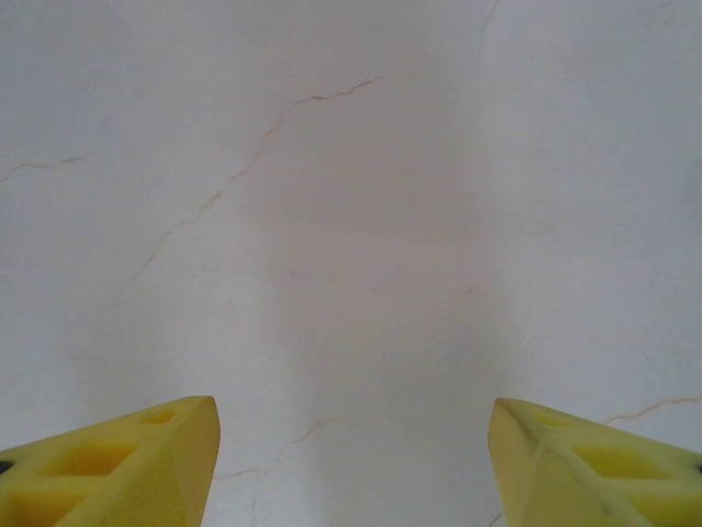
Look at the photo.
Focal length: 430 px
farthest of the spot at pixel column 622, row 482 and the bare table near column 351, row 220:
The bare table near column 351, row 220.
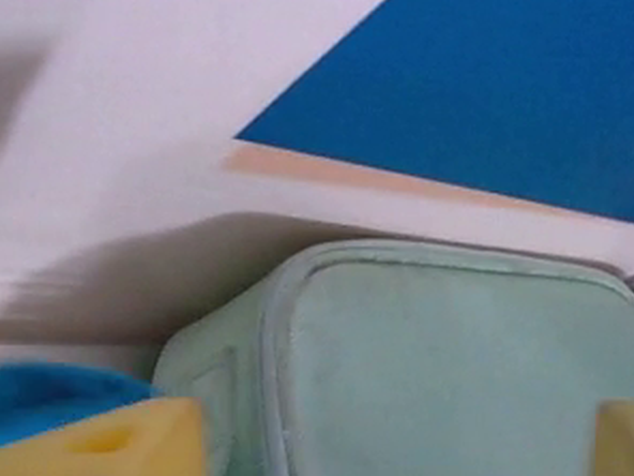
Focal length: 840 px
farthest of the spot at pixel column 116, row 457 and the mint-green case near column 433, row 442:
The mint-green case near column 433, row 442.
